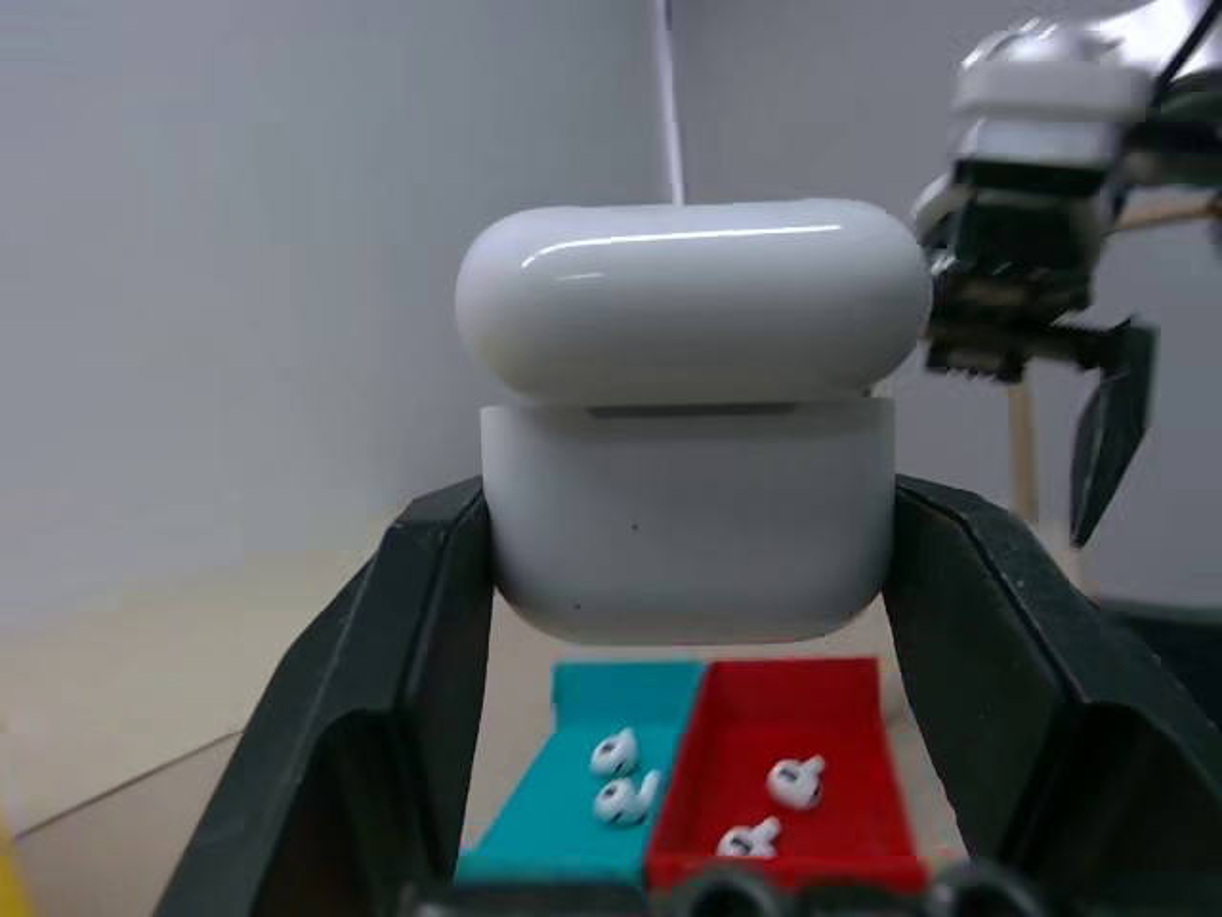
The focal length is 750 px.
Query: The earbud at pixel column 795, row 784 width?
Result: ~1.8cm
Query: Report the depth value at the earbud at pixel column 795, row 784.
Result: ~26.2cm
